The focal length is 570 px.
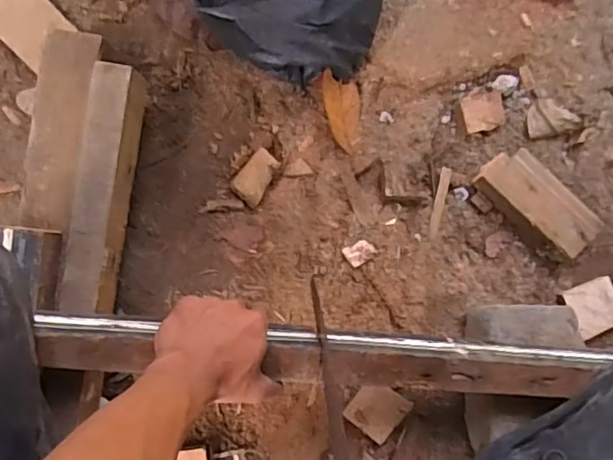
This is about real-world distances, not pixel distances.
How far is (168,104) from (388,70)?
0.252 m

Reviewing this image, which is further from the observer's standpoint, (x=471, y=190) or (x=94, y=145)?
(x=471, y=190)

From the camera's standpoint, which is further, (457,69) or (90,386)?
(457,69)

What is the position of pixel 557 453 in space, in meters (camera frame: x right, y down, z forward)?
(0.228, 0.206, 0.518)

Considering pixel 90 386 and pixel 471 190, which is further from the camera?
pixel 471 190

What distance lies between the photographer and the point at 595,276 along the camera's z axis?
707 millimetres

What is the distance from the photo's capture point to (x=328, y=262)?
663mm

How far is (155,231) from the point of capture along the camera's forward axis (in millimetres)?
629

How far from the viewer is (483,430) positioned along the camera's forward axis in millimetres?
623

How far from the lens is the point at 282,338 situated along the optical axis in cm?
51.8

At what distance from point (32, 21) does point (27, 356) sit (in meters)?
0.374

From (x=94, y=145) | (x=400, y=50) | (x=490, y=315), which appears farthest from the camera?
(x=400, y=50)

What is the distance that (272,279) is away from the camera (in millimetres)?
648

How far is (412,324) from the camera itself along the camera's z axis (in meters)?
0.670

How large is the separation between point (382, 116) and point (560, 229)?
23.9 cm

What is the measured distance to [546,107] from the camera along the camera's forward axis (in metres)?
0.719

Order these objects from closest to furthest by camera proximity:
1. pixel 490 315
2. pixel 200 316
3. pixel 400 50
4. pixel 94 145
1. pixel 200 316
2. pixel 94 145
3. pixel 490 315
4. pixel 400 50

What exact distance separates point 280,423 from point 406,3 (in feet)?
1.628

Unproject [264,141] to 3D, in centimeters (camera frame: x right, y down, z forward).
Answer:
(-5.1, -9.6, 67.2)

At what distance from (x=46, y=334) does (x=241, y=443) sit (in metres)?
0.262

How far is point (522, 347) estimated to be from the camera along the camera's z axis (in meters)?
0.587

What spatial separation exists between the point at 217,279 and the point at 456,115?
0.341 metres

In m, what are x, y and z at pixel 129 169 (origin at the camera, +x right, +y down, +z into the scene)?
(-0.182, -0.058, 0.585)
